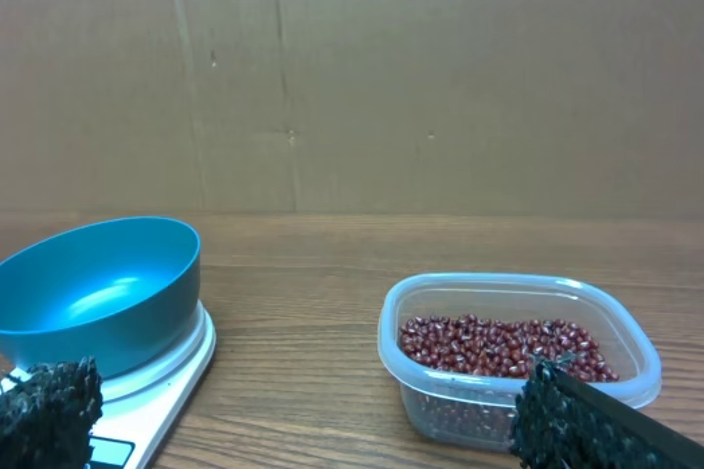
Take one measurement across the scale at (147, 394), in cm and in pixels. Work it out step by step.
Actual span ≈ 4.6 cm
Edges: (126, 374), (181, 408)
Span in the image = √((181 - 126)² + (408 - 374)²) = 65 px
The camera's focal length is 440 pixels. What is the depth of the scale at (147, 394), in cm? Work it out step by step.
Depth = focal length × actual span / span in the image = 440 × 4.6 / 65 = 31.1 cm
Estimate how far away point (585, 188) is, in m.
0.554
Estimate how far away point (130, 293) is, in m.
0.404
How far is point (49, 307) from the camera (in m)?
0.374
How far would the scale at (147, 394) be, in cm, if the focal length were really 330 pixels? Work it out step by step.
Depth = focal length × actual span / span in the image = 330 × 4.6 / 65 = 23.4 cm
